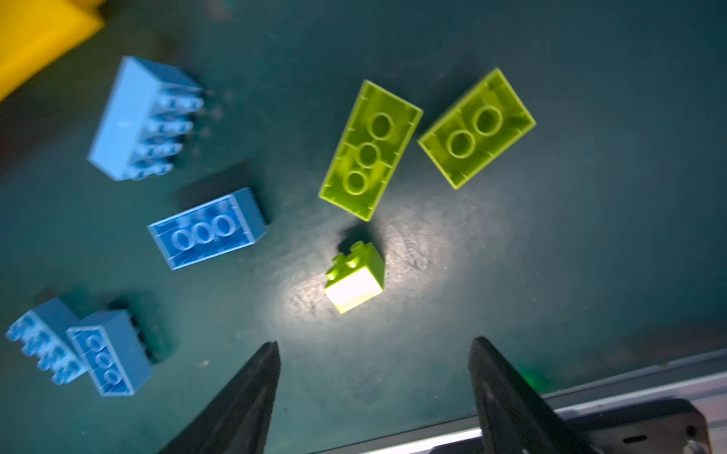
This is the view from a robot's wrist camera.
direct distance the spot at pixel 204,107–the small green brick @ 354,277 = 13.9 centimetres
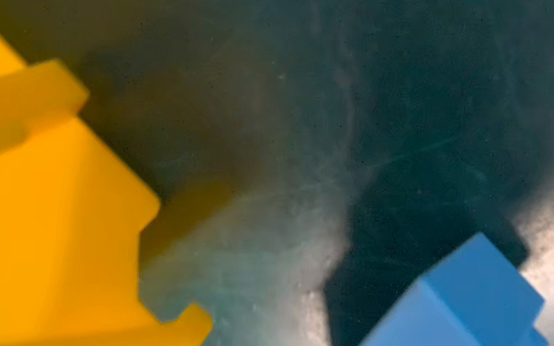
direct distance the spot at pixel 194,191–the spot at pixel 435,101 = 6.2 centimetres
